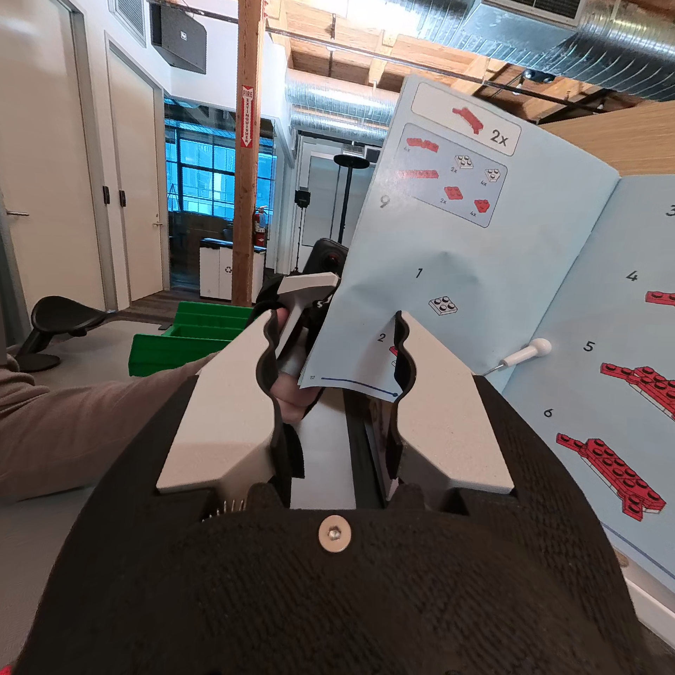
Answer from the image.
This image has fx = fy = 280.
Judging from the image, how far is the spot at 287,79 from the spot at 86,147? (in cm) 258.5 cm
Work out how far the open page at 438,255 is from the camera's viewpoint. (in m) 0.142 m
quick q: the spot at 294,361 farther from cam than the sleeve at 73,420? no
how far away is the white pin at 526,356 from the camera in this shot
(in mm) 162 mm
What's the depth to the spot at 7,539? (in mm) 241 mm
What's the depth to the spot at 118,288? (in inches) 114.6 in
